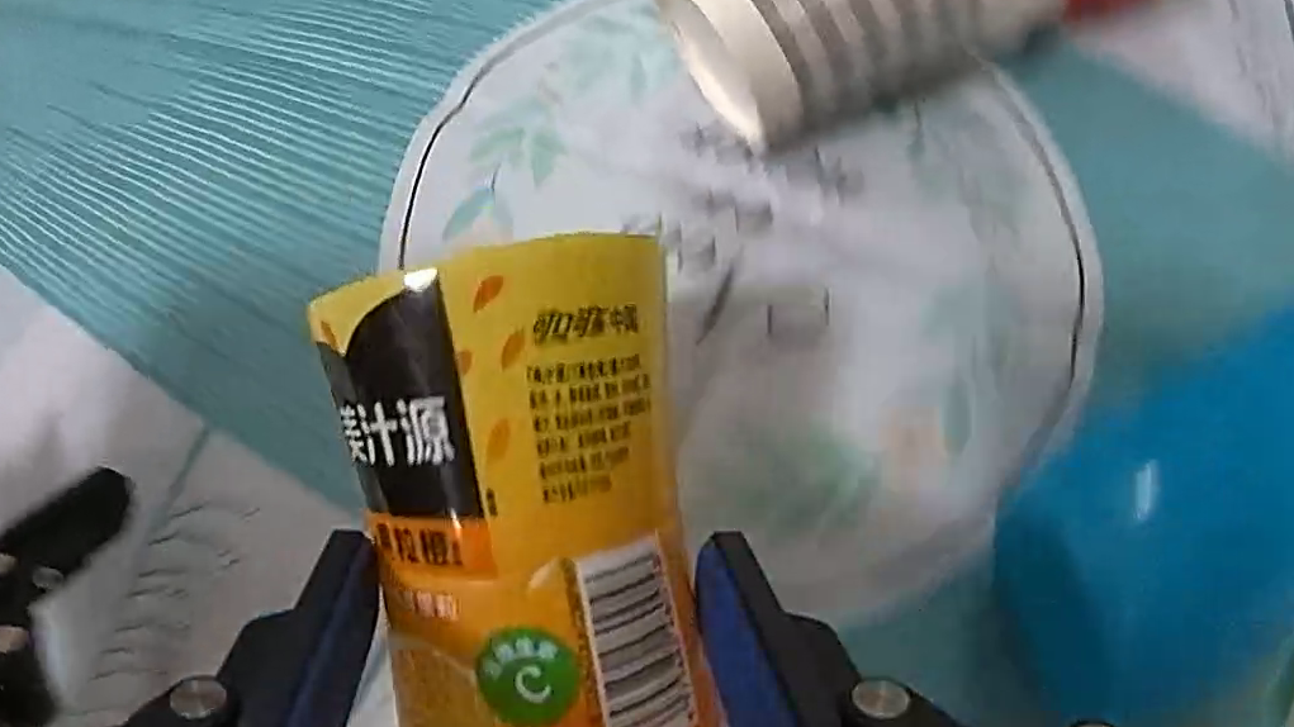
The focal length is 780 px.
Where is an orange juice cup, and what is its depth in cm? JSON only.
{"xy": [502, 385], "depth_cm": 10.1}
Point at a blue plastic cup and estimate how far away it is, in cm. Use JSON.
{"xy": [1150, 489], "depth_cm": 10.9}
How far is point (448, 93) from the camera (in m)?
0.239
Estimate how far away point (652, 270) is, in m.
0.114
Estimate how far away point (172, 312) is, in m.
0.235
